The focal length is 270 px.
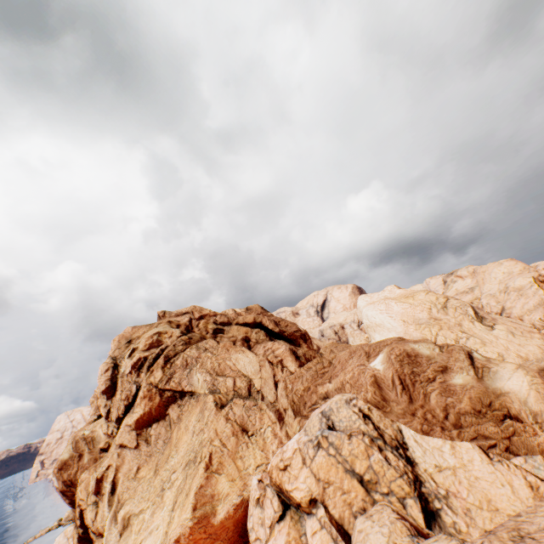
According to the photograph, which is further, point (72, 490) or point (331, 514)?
point (72, 490)

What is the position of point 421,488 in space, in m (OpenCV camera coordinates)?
(10.26, 14.87, 18.70)

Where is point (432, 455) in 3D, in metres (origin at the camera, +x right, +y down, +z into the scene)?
(12.19, 13.93, 20.69)

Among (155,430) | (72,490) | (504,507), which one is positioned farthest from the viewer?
(72,490)

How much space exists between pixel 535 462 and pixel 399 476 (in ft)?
33.5

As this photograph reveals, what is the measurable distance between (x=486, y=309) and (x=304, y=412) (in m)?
57.5

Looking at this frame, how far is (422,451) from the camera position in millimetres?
20922

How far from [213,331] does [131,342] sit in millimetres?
10675

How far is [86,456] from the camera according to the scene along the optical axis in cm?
3706

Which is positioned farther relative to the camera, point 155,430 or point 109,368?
point 109,368

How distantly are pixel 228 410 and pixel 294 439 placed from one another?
7.92 metres

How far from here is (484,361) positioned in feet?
78.7

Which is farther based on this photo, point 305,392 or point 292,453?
point 305,392

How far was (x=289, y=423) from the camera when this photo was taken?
28.8 metres

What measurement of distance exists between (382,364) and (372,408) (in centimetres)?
385

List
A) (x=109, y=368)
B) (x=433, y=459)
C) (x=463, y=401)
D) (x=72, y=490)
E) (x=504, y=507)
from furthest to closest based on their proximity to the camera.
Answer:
(x=72, y=490) > (x=109, y=368) > (x=463, y=401) > (x=433, y=459) > (x=504, y=507)

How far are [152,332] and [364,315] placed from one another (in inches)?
1142

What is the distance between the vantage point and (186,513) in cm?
2084

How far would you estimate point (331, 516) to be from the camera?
18312mm

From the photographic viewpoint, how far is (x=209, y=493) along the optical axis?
73.2ft

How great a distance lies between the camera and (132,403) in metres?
29.5

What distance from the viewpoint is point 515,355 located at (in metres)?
26.7

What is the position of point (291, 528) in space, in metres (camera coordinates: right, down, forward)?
(1.35, 18.08, 19.19)
